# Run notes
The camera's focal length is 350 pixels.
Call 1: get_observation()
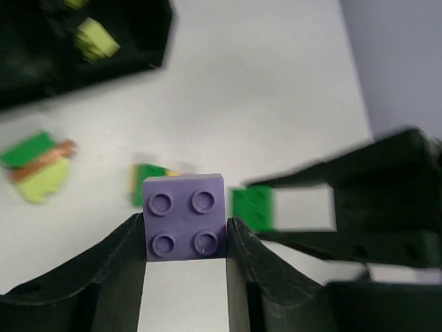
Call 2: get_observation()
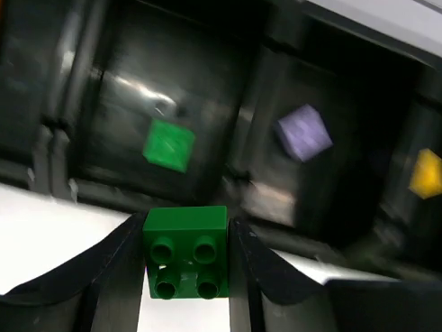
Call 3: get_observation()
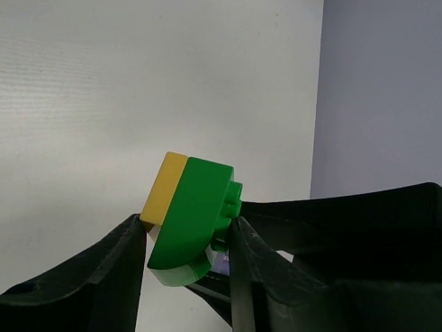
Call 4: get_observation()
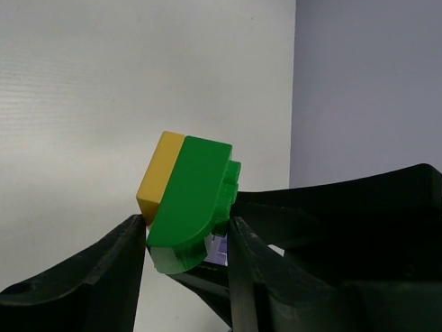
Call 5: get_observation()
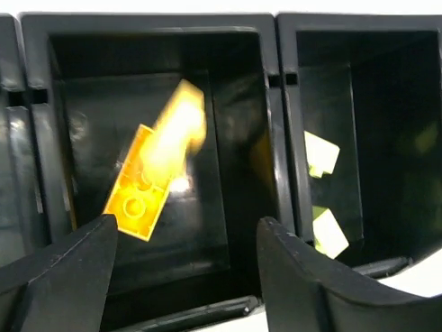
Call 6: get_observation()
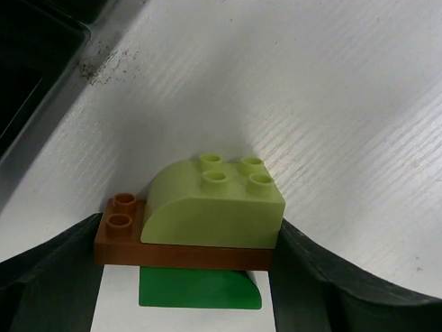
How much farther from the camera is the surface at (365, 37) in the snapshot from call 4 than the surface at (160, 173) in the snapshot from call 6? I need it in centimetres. 51.6
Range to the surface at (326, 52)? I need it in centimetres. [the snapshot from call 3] 70.6
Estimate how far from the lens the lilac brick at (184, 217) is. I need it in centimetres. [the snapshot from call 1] 14.1
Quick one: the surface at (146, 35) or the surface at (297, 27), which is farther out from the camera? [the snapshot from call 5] surface at (297, 27)
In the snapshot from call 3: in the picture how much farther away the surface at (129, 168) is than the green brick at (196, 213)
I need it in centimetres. 19.4
